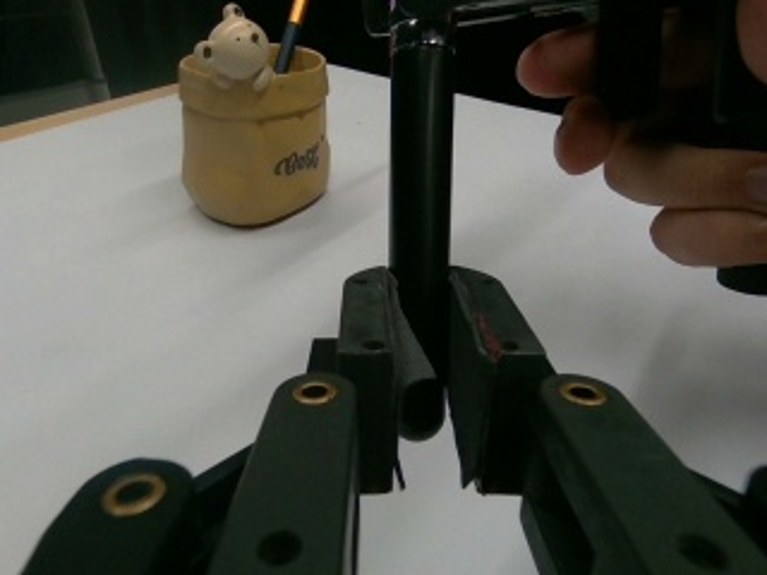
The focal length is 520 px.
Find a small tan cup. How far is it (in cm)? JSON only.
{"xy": [255, 135], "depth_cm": 25.5}
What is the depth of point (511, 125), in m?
0.43
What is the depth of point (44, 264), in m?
0.26
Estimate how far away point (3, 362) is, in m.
0.20
